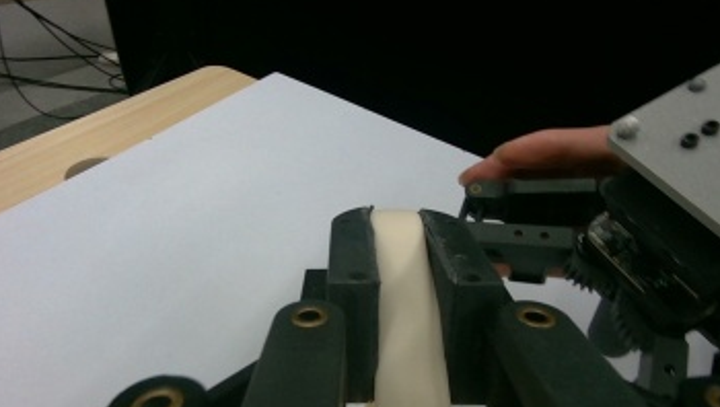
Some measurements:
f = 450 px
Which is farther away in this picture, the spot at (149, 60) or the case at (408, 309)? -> the spot at (149, 60)
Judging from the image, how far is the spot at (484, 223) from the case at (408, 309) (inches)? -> 4.4 inches
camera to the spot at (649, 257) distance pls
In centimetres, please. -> 15.4 centimetres
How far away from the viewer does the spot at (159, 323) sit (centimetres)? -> 26.9 centimetres
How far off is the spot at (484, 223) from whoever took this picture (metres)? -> 0.191 metres
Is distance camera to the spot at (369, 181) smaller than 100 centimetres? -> yes
